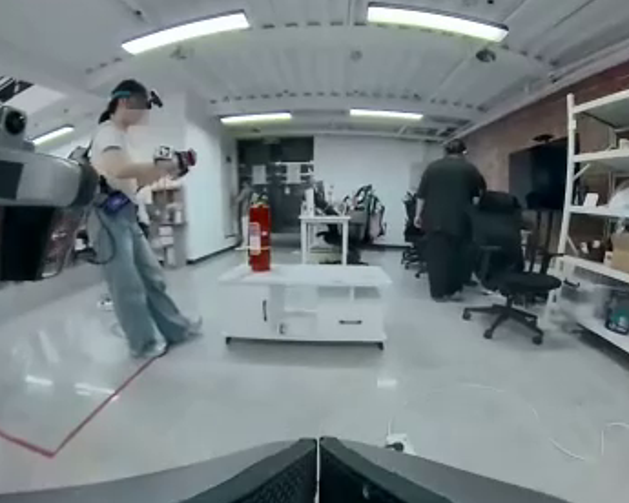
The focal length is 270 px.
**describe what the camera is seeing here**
A bright indoor workspace with two people standing, a low white unit with a red fire extinguisher on it, and office chairs and shelving to the right.

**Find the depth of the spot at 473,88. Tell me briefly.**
It's 368 cm away.

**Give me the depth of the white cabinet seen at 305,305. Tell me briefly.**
I'd say 188 cm.

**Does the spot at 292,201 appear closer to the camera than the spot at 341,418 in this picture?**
no

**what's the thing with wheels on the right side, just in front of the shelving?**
It's a black office swivel chair.

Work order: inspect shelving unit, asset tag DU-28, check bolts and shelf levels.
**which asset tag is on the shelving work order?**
Tag DU-28

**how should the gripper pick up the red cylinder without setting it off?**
Grip it firmly around the body, keep it upright and stay clear of the lever and pin at the top.

